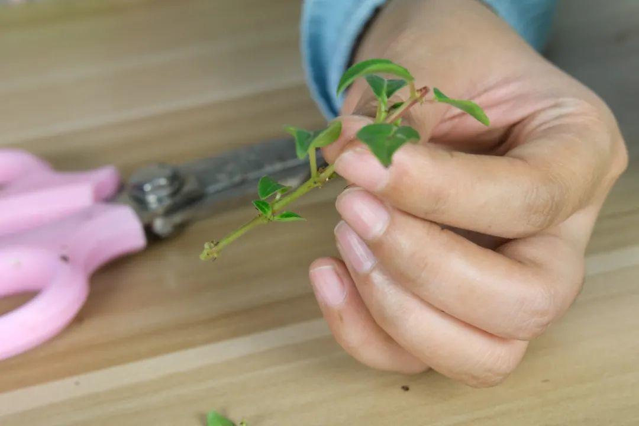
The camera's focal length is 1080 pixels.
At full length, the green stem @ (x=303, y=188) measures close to 6.5 cm.
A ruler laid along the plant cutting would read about 6.3 cm.
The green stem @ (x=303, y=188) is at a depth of 24.6 cm.
